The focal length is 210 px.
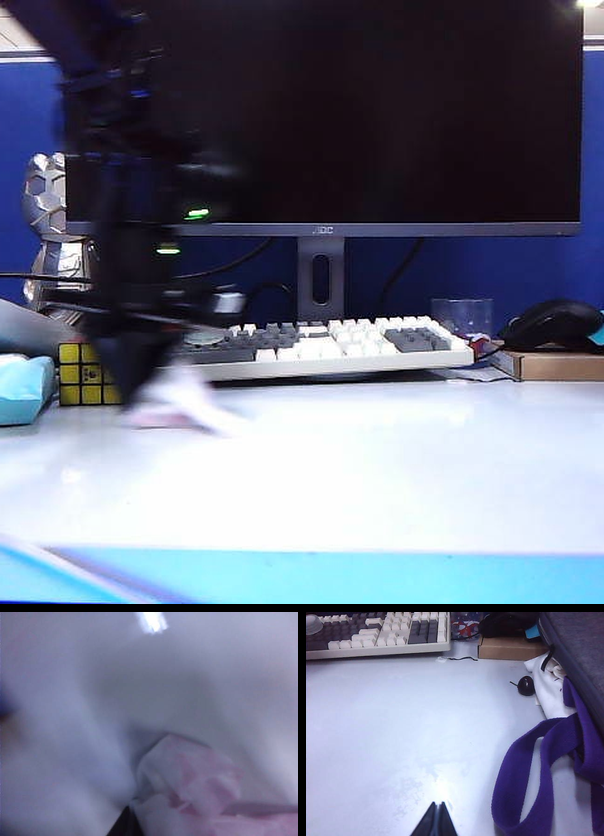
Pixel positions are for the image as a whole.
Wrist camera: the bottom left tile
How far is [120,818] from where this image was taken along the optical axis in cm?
8.2

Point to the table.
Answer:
[69, 705]

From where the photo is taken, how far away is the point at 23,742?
10.1 centimetres

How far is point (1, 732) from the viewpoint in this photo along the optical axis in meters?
0.100

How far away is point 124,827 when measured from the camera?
0.257 ft

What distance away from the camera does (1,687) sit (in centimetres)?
9.1

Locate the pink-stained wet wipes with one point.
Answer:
(196, 784)

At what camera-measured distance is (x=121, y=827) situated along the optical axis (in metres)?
0.078

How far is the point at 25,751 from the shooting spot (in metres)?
0.103
